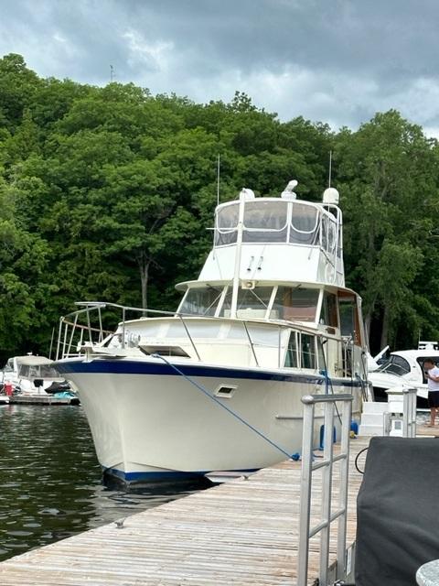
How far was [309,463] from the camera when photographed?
5.24m

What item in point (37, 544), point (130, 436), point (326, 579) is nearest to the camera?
point (326, 579)

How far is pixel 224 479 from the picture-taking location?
13812 mm

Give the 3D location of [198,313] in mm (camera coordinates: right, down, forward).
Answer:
(-447, 447, 18219)

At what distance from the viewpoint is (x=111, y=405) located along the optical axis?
540 inches

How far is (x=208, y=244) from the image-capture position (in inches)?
1929

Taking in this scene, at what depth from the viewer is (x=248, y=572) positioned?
253 inches

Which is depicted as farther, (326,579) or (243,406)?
(243,406)

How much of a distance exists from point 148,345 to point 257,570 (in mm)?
8600

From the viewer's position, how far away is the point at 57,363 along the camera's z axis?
50.0ft

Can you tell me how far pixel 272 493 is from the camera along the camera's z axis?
10.4m

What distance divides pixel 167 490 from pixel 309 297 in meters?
5.80

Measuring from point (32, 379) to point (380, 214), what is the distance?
2194cm

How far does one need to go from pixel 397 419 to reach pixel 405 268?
111ft

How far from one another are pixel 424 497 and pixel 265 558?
101 inches

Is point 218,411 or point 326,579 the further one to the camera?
point 218,411

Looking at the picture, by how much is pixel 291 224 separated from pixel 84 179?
34.8 m

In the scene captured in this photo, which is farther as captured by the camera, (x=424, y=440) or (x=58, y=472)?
(x=58, y=472)

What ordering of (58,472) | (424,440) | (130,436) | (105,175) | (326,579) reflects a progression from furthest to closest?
1. (105,175)
2. (58,472)
3. (130,436)
4. (326,579)
5. (424,440)

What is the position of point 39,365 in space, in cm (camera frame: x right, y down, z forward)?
(-921, 373, 4294)

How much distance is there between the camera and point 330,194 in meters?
22.0

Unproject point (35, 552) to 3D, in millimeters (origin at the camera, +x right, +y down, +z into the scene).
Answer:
(-1483, 2087, 6746)

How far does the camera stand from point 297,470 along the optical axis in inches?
496
